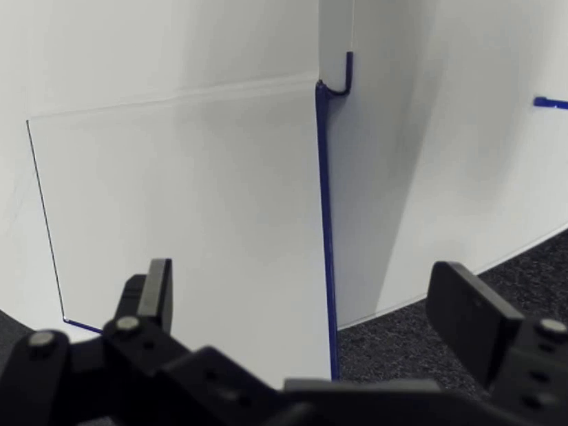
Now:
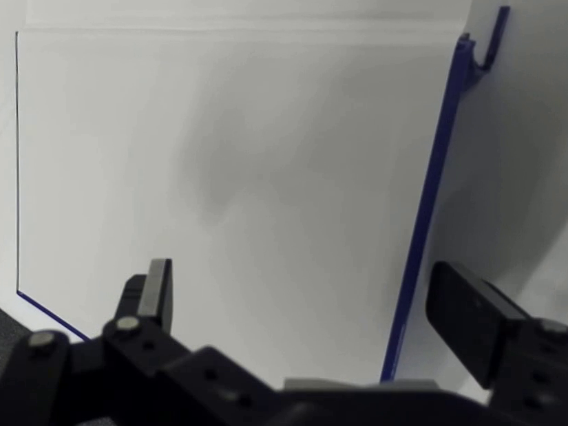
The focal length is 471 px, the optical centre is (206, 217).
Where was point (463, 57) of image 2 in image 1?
[321, 96]
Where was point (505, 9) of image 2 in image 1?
[350, 53]
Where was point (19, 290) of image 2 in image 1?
[65, 318]
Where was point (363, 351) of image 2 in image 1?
[312, 290]
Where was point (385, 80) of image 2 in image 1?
[284, 114]
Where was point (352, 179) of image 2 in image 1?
[280, 179]
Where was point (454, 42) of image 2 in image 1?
[313, 87]
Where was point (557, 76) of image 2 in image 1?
[386, 90]
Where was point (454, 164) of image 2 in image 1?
[343, 155]
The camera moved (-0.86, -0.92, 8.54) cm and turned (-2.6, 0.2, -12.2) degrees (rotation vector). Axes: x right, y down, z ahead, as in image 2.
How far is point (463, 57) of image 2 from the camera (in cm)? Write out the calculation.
Same point in image 1: (321, 96)
Lens distortion: small
With the camera's turn undone = (321, 96) rotated by (2.6, -0.2, 12.2) degrees = (346, 101)
Parallax in x = 346 - 463 = -117 px
Pixels from centre = 346 - 206 = 140 px
Depth = (focal length * move right - pixels from centre * move ahead) / parallax = (471 * (-0.86) - 140 * 8.54) / (-117) = (-405.06 - 1195.6) / (-117) = -1600.66 / (-117) = 13.7 cm
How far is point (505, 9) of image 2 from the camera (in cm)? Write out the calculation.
Same point in image 1: (350, 53)
Lens distortion: small
With the camera's turn undone = (350, 53) rotated by (2.6, -0.2, 12.2) degrees = (385, 64)
Parallax in x = 385 - 505 = -120 px
Pixels from centre = 385 - 206 = 179 px
Depth = (focal length * move right - pixels from centre * move ahead) / parallax = (471 * (-0.86) - 179 * 8.54) / (-120) = (-405.06 - 1528.66) / (-120) = -1933.72 / (-120) = 16.1 cm
